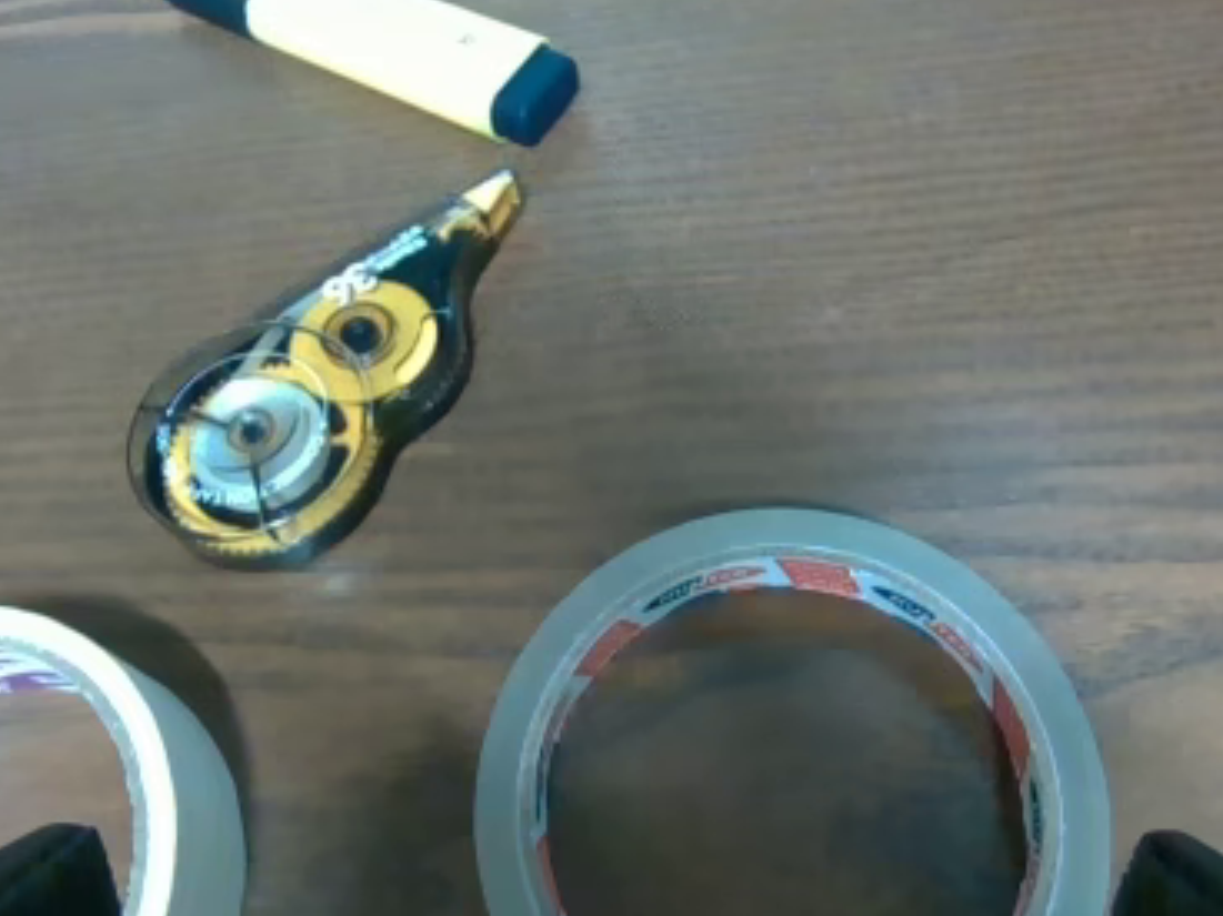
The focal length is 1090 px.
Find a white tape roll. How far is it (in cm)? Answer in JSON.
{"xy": [748, 551], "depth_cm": 18.1}
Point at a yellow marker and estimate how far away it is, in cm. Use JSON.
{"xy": [458, 64], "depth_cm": 24.1}
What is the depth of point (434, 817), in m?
0.178
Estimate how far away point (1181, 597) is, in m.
0.179
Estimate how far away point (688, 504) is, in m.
0.199
